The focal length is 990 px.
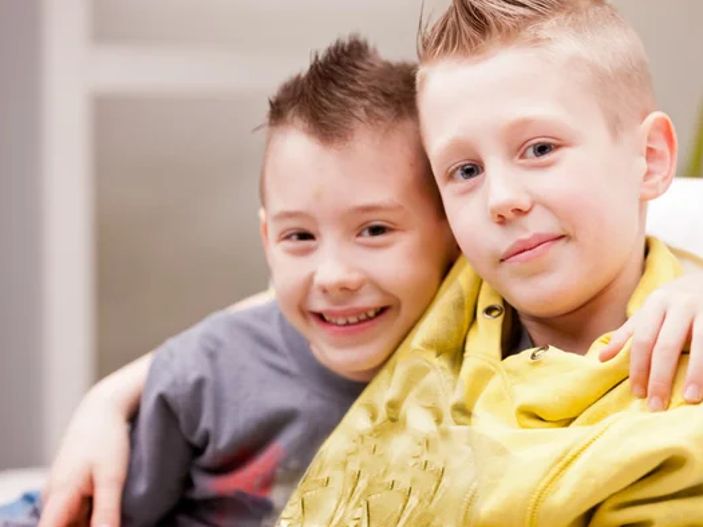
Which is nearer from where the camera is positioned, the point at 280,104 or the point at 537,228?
the point at 537,228

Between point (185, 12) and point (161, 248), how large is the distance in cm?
60

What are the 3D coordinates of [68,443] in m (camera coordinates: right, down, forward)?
(-0.33, 0.21, 1.16)

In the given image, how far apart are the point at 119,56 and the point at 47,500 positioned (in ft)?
4.89

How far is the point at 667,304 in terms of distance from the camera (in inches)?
32.0

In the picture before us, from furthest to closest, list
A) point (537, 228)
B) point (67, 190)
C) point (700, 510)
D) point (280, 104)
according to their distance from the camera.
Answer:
1. point (67, 190)
2. point (280, 104)
3. point (537, 228)
4. point (700, 510)

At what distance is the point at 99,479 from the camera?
1113mm

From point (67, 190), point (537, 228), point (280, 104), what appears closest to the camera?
point (537, 228)

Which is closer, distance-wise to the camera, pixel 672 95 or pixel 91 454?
pixel 91 454

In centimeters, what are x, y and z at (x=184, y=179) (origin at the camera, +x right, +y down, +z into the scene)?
(-43, -21, 254)

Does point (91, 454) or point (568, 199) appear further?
point (91, 454)

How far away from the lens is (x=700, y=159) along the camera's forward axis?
2.06 metres

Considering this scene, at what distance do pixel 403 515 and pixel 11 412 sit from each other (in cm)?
183

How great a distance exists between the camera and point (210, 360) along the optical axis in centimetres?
118

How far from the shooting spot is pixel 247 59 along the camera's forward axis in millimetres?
2520

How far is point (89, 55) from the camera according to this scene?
2.34m

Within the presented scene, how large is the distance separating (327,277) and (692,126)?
1.74 m

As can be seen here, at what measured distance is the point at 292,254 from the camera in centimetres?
105

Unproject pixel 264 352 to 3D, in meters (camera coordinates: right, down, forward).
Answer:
(-0.10, 0.11, 1.18)

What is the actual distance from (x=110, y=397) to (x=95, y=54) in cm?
137

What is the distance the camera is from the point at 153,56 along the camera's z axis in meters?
2.43

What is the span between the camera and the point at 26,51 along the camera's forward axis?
7.66ft

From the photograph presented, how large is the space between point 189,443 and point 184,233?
56.6 inches
